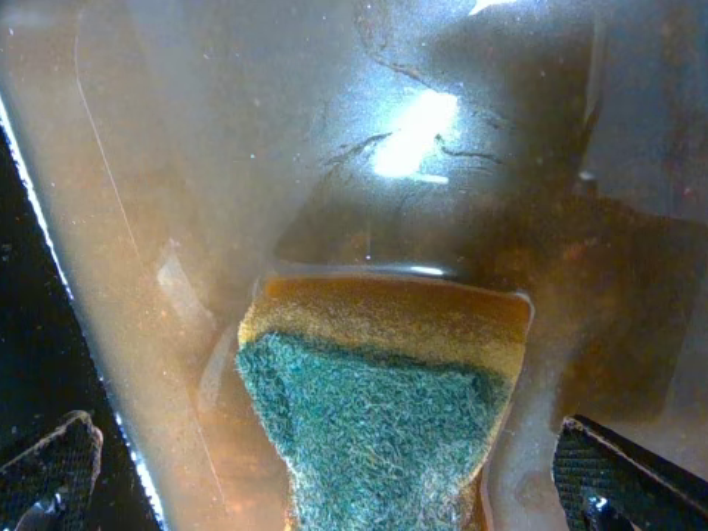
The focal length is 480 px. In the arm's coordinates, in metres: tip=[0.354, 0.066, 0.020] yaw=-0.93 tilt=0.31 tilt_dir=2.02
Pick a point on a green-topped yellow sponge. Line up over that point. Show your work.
Green-topped yellow sponge: at (370, 398)
Going straight down, the gripper lands at: (322, 438)
Gap right in the image ≈ 0.010 m
Gap up in the image ≈ 0.015 m
Image right, in the arm's axes = (cos(yaw), sin(yaw)) = (cos(-0.93), sin(-0.93)) = (0.598, -0.802)
Image up, in the arm's axes = (-sin(yaw), cos(yaw)) = (0.802, 0.598)
Move = gap right × image right + gap up × image up = 0.010 × (0.598, -0.802) + 0.015 × (0.802, 0.598) = (0.018, 0.001) m
New position = tip + move = (0.354, 0.066) + (0.018, 0.001) = (0.372, 0.067) m
Length of the move = √(0.018² + 0.001²) = 0.018 m
Already lined up (within 0.02 m)? 0.018 < 0.02, so yes
